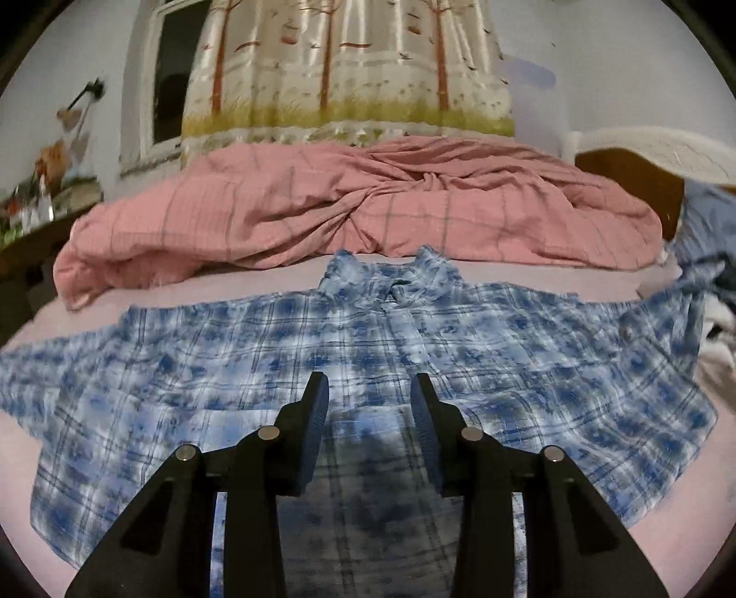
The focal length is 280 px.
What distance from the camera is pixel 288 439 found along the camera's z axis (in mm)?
74

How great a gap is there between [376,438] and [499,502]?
0.358 ft

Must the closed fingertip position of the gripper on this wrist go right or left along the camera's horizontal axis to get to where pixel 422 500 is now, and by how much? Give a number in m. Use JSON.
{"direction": "right", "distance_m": 0.029}

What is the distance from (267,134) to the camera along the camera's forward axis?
860 millimetres

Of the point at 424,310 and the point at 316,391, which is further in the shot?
the point at 424,310

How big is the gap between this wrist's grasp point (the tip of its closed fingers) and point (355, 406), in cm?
8.8

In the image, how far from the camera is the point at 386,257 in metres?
0.51

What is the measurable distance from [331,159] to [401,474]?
641mm

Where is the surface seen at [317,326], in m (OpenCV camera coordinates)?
(-0.054, 0.021, 0.307)

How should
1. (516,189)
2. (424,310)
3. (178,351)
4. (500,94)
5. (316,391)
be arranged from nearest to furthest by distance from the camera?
(316,391)
(178,351)
(424,310)
(516,189)
(500,94)

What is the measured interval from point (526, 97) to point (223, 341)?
155.8cm

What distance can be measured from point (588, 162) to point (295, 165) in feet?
4.45

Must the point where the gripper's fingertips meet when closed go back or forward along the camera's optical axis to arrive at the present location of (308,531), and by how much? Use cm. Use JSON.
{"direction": "back", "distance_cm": 2.9}

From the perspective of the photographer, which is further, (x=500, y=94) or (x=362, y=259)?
(x=500, y=94)

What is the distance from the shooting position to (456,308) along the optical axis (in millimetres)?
331

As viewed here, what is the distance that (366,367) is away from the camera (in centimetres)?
25.0

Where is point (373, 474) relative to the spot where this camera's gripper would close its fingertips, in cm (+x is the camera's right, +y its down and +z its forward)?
(0.4, 5.3, 0.0)

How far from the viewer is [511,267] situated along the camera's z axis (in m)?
0.46

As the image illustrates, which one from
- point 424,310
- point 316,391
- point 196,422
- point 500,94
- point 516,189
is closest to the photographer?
point 316,391

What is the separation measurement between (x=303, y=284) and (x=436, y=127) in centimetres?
95.2

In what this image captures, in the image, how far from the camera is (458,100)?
2.880 ft

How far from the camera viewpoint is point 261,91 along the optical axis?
750 mm

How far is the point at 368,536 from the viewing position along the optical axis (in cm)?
10.1

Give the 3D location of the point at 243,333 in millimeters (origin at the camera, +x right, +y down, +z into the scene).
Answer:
(-137, 30, 295)

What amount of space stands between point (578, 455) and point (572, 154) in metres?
1.54

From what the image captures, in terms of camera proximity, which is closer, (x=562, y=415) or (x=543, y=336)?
(x=562, y=415)

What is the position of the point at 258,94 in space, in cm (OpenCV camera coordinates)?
(-38.5, -76.0, 74.2)
